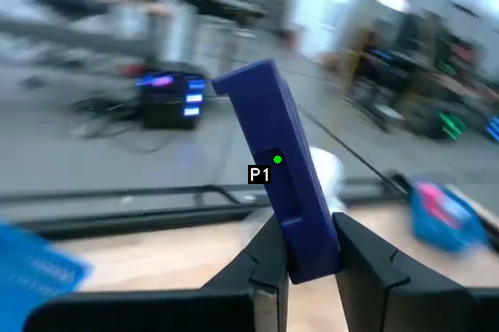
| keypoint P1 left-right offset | left by 1 cm |
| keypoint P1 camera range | 8 cm |
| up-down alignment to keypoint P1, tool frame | up by 3 cm |
